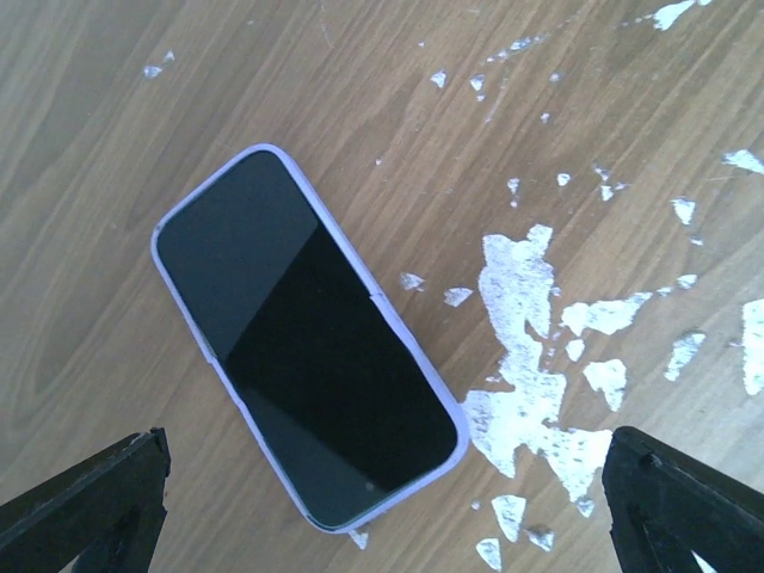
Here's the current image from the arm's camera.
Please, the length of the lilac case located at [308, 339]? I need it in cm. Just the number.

15.0

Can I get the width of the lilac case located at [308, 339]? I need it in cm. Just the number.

7.7

